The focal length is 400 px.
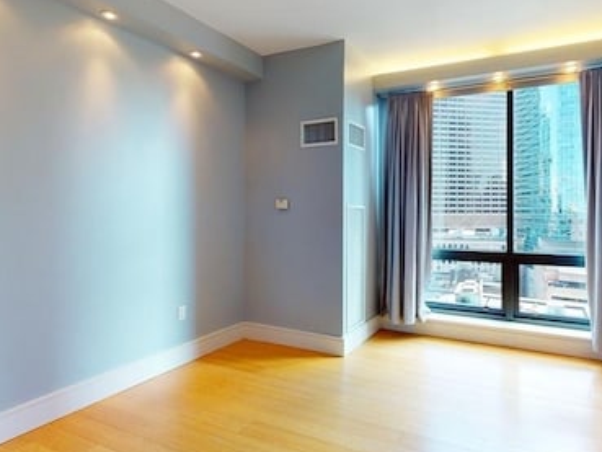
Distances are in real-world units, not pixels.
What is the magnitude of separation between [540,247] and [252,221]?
2.72 meters

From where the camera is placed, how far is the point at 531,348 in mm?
3394

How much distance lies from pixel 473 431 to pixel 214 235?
8.36 feet

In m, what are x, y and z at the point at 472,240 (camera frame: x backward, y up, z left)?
(-3.81, -0.14, -1.71)

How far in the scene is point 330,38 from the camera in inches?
133

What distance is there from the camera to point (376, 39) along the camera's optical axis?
3314 mm

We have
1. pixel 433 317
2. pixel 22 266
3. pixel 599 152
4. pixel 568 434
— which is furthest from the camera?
pixel 433 317

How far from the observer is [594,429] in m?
2.14

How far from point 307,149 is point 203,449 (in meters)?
2.41

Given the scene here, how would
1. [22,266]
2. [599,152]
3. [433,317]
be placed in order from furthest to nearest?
[433,317] → [599,152] → [22,266]

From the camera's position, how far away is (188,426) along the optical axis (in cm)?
248

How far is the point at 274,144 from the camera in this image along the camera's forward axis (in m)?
3.84

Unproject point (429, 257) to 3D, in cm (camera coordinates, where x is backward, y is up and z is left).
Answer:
(-385, -30, -129)

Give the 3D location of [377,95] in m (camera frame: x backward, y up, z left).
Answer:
(-4.10, 1.38, -0.83)

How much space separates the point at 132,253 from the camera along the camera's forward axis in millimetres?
3104

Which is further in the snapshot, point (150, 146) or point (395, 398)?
point (150, 146)

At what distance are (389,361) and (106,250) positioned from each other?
7.49 ft

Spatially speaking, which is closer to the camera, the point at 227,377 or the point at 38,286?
the point at 38,286

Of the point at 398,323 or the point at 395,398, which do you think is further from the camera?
the point at 398,323

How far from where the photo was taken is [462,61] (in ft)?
11.6

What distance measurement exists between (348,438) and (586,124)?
3002 millimetres

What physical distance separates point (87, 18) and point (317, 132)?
5.94ft

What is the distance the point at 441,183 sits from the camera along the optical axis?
12.9 ft
